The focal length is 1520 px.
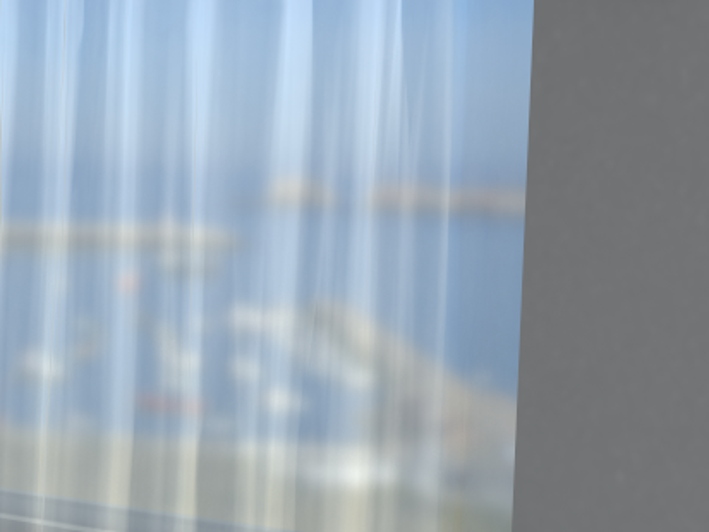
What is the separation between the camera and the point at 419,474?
4.02 meters

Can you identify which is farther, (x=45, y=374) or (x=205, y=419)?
(x=45, y=374)

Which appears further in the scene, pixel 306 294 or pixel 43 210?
pixel 43 210

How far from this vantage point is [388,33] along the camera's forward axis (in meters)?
4.10

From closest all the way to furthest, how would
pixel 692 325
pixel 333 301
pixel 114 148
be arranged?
pixel 692 325 < pixel 333 301 < pixel 114 148

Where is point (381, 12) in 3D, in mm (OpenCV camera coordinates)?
(76, -678, 4124)

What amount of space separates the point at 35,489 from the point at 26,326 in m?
0.53

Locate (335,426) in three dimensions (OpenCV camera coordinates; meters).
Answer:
(-0.05, 0.45, 4.22)

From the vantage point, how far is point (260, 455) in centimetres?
437

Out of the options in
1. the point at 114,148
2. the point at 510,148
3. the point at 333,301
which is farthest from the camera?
the point at 114,148

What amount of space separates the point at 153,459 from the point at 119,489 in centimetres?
15

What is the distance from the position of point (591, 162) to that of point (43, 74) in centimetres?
220

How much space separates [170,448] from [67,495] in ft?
1.49

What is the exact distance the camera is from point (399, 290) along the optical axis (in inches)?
159

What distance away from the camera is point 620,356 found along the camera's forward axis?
11.6 ft

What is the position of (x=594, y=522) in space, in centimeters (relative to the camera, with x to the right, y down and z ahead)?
(57, 61, 355)

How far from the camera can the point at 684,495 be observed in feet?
11.1

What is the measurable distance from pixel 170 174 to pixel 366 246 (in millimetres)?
816

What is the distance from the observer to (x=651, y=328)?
348 centimetres

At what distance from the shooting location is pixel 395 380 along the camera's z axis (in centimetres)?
403

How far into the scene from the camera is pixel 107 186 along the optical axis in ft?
16.0

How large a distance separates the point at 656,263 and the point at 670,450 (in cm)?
43

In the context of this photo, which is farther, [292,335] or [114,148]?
[114,148]
